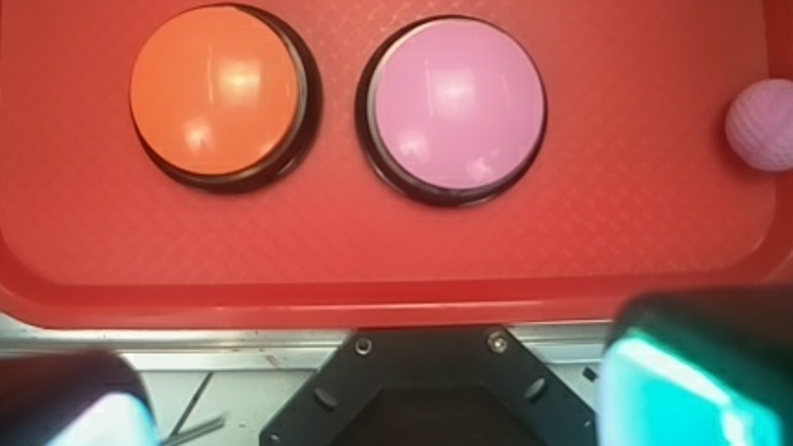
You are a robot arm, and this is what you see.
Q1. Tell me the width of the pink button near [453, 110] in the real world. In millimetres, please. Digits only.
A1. 82

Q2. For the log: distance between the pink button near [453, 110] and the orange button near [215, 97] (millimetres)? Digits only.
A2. 101

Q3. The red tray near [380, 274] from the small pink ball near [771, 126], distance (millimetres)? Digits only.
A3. 188

